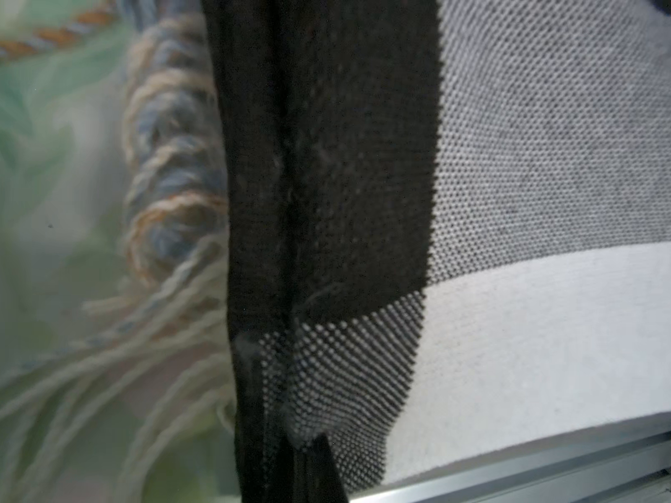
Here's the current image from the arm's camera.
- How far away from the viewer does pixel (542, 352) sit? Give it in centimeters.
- 10.1 cm
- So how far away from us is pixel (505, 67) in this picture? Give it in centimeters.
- 7.3 cm
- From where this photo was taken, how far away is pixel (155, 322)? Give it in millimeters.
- 79 mm
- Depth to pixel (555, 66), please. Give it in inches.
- 3.1 in
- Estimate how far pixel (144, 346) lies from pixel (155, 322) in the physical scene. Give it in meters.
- 0.008 m
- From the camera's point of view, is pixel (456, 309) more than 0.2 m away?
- Nope
